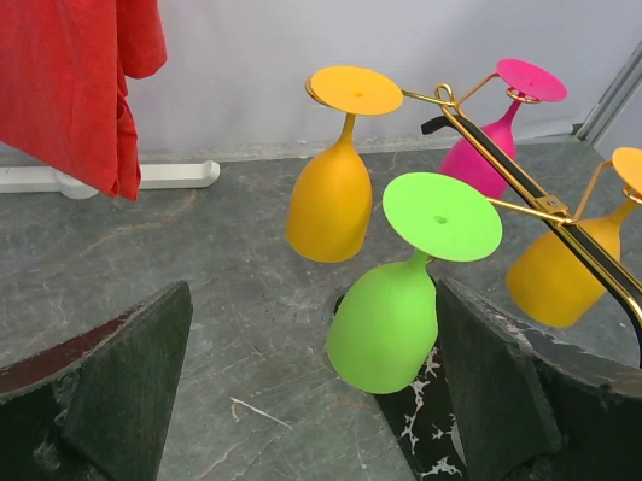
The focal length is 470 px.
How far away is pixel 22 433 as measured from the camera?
0.063 meters

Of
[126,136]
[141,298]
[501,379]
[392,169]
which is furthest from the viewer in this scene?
[392,169]

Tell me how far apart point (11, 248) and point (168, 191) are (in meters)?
0.204

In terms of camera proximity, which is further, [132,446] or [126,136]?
[126,136]

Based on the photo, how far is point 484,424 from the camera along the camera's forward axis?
0.105m

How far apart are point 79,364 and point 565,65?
906 millimetres

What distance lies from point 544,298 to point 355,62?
1.327 feet

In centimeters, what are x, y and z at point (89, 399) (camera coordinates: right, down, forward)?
(-4.0, 2.8, 8.1)

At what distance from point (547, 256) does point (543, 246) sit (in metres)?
0.012

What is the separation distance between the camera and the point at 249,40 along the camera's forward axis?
589 mm

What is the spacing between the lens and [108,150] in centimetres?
37.3

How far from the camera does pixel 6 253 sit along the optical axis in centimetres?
55.9

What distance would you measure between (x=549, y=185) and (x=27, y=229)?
0.800 m

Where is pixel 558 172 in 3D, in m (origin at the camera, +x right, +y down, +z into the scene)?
(0.424, -0.121, 0.837)

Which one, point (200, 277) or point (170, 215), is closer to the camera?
point (200, 277)

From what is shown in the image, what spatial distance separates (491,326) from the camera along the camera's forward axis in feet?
0.335

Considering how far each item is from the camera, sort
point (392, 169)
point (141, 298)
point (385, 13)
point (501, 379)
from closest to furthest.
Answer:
point (501, 379) → point (141, 298) → point (385, 13) → point (392, 169)

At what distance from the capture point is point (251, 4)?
556mm

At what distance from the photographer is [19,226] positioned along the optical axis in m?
0.586

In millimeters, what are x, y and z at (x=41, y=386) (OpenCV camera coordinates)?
(-42, 22, 71)

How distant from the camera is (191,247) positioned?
1.987ft

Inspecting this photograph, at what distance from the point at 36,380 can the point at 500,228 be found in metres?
0.266

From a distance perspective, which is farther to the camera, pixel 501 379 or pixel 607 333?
pixel 607 333
